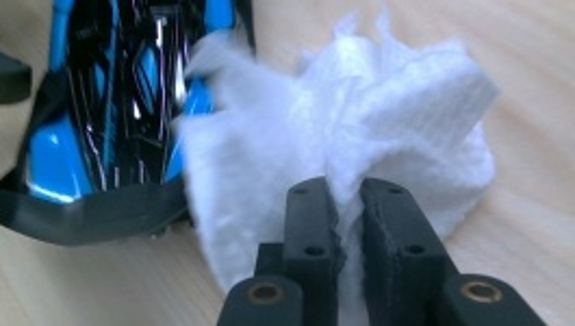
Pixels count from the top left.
- distance between the car at [124, 51] and the wipe at [365, 116]: 8.0 centimetres
- distance between pixel [519, 120] and pixel [565, 157]: 1.6 centimetres
- distance between pixel [122, 298] and pixel [126, 283]: 0.4 centimetres
- distance between pixel [113, 285] and pixel [539, 244]: 11.8 centimetres
